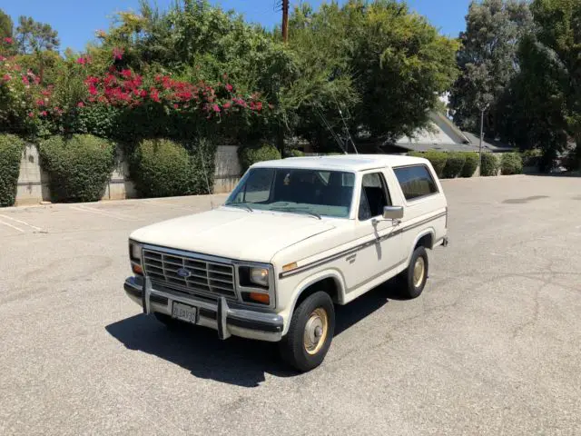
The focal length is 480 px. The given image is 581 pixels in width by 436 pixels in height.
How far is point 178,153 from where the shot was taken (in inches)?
655

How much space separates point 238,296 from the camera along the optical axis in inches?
145

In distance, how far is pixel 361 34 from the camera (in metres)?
25.3

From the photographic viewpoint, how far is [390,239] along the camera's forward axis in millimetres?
5051

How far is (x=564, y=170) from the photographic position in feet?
152

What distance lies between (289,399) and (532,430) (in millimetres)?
1671

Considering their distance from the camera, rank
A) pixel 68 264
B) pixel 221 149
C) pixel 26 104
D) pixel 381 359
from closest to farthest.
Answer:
1. pixel 381 359
2. pixel 68 264
3. pixel 26 104
4. pixel 221 149

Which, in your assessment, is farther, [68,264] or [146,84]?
[146,84]

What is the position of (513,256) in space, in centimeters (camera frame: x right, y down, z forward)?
(391, 68, 844)

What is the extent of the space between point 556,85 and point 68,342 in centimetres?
4316

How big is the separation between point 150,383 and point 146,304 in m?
0.70

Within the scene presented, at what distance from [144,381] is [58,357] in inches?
37.6

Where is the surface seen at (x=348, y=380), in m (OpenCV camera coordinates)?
(0.46, 1.30, 3.87)

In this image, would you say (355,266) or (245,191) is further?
(245,191)

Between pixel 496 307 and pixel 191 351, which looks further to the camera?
pixel 496 307

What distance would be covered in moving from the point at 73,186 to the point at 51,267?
26.7 feet

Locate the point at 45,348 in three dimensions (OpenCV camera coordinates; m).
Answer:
(-2.21, 1.18, 4.34)

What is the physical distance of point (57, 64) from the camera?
51.8 ft

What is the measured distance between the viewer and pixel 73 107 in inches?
575

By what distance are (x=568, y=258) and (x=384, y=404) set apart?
20.8 ft

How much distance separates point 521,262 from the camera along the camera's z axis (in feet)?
26.1

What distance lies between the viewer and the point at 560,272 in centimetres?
731

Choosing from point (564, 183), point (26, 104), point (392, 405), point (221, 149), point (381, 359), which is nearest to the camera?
point (392, 405)
